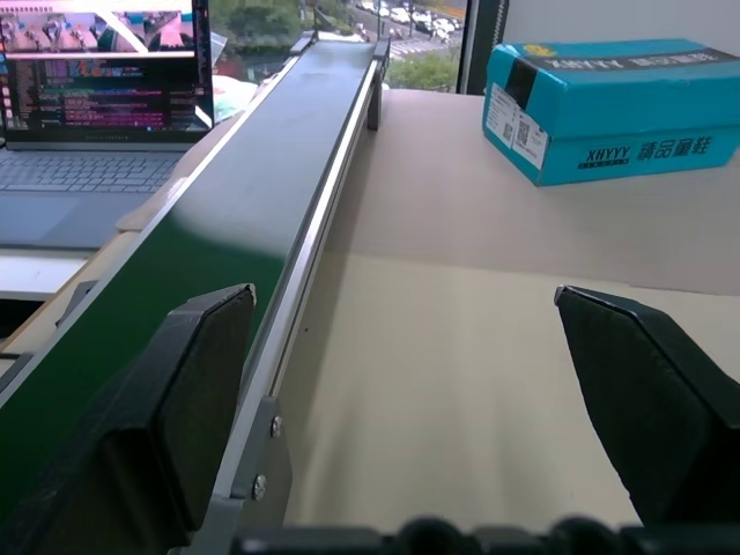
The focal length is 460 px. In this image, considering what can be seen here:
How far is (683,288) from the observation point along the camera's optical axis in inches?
12.02

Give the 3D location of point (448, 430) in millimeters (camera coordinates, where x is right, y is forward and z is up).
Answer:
(37, 220, -72)

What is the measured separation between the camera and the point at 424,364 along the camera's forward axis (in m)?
0.253

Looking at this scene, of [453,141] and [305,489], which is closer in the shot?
[305,489]

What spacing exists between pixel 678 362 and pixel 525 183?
1.263ft

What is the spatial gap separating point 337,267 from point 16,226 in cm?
37.7

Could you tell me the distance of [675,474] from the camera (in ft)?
0.218

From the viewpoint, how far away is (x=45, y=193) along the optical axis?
52.7cm

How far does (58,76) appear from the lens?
2.035 ft

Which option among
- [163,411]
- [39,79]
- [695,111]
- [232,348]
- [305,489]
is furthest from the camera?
[39,79]

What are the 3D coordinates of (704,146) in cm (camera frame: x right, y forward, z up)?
(31.8, 42.9, 12.9)

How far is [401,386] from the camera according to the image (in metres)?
0.241

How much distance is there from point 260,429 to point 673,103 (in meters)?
0.432

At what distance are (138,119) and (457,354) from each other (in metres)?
0.585

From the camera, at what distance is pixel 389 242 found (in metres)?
0.348

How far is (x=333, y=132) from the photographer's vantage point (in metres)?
0.343

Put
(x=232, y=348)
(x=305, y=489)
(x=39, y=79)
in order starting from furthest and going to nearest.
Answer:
1. (x=39, y=79)
2. (x=305, y=489)
3. (x=232, y=348)

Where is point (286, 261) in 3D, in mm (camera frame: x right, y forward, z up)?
(-40, 217, 9)

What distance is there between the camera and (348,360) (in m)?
0.255

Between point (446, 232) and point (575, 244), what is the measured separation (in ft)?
0.320

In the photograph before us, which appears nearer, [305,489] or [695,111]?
[305,489]

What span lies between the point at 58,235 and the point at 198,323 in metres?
0.478
